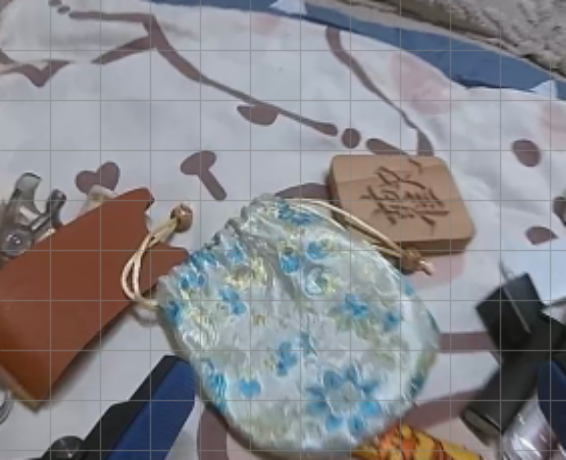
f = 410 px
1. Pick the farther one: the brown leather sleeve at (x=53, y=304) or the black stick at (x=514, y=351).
the black stick
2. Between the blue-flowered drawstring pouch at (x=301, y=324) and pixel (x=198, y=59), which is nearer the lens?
the blue-flowered drawstring pouch at (x=301, y=324)
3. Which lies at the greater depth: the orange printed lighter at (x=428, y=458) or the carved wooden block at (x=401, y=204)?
the carved wooden block
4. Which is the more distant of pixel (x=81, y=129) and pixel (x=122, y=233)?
pixel (x=81, y=129)
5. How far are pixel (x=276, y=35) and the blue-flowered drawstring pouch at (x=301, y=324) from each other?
around 0.231 meters
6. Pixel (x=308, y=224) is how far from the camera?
around 0.175 meters
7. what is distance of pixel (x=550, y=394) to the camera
around 0.086 meters
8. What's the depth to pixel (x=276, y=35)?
around 0.292 meters
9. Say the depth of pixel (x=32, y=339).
around 0.130 meters
